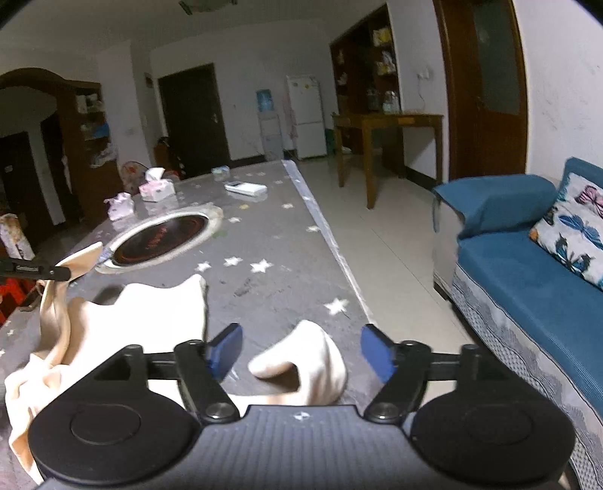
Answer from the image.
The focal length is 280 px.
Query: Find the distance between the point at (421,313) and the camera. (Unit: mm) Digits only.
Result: 1172
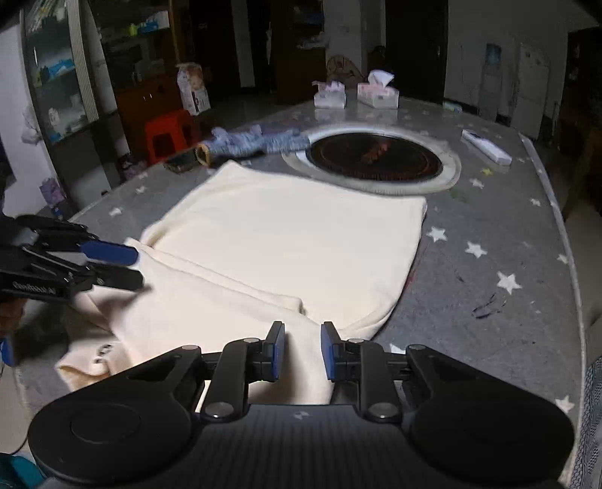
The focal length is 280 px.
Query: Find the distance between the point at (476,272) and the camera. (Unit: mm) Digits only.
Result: 234
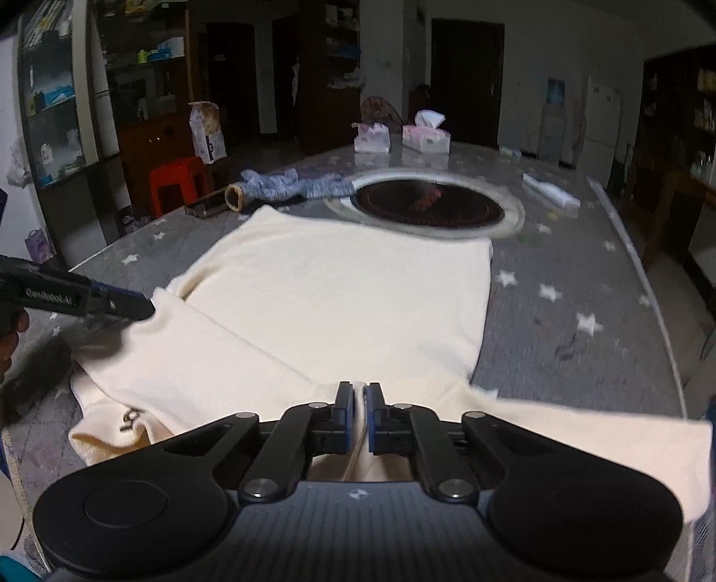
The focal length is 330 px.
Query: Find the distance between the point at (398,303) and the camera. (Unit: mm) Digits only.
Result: 262
